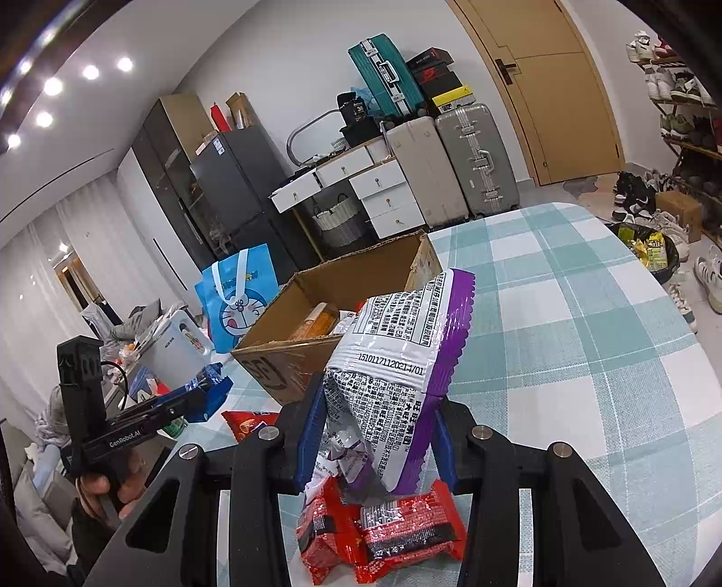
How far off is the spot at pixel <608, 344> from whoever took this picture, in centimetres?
19.2 cm
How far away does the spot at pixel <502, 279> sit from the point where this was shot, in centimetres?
35.3 cm
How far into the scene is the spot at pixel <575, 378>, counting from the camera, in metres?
0.190 m
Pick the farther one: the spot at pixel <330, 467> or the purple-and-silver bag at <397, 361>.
the spot at pixel <330, 467>
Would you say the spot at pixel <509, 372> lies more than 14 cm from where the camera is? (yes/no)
yes
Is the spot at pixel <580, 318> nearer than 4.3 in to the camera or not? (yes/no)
no
